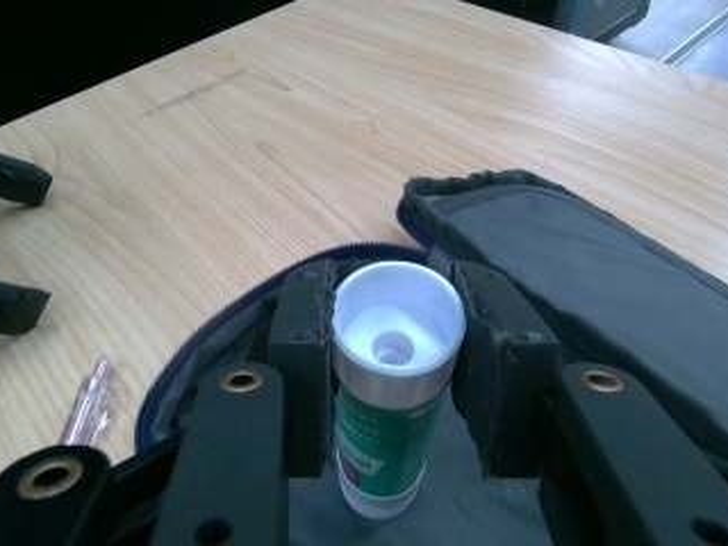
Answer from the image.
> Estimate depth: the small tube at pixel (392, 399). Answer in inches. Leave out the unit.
3.4
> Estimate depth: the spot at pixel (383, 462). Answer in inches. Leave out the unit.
4.2
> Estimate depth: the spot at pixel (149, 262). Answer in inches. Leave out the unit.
9.8
